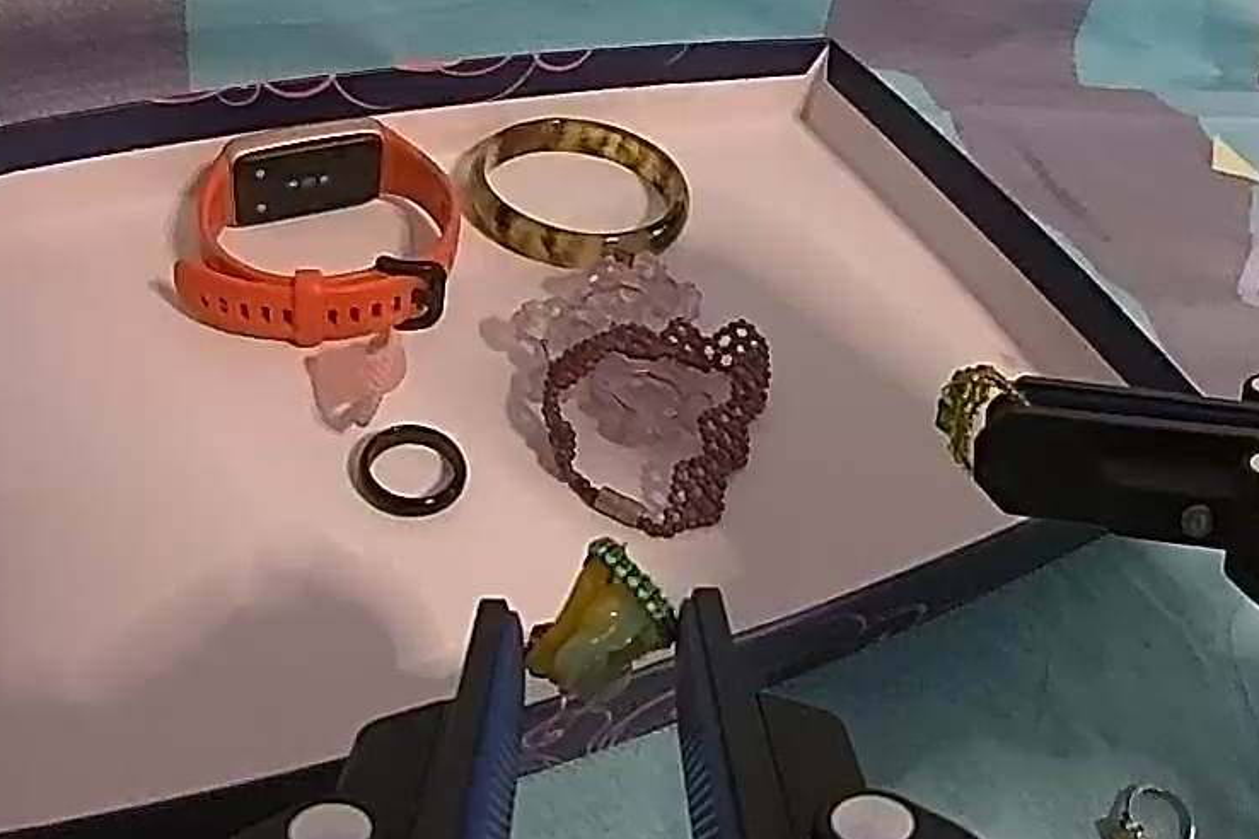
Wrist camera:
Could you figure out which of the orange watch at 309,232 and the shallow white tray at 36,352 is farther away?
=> The orange watch.
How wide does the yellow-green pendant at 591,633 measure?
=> 0.5 in.
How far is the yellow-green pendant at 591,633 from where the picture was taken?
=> 4.8 in.
